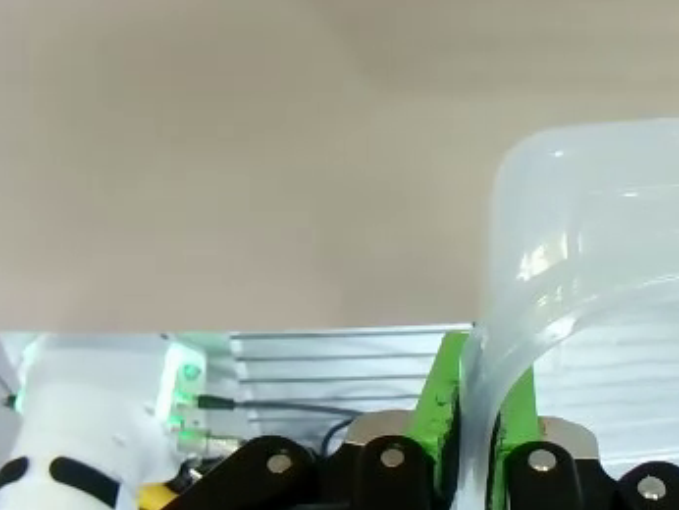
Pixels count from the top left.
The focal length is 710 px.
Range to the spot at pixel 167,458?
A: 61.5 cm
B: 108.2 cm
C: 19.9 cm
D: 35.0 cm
A
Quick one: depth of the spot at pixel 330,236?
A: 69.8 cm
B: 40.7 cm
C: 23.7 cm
B
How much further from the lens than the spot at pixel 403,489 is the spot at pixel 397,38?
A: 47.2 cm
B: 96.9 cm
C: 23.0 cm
C
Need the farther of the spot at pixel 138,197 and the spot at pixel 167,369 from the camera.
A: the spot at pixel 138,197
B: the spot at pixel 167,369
B
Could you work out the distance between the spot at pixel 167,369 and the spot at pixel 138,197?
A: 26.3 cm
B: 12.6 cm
A
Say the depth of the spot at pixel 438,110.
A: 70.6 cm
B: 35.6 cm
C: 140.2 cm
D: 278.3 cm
B
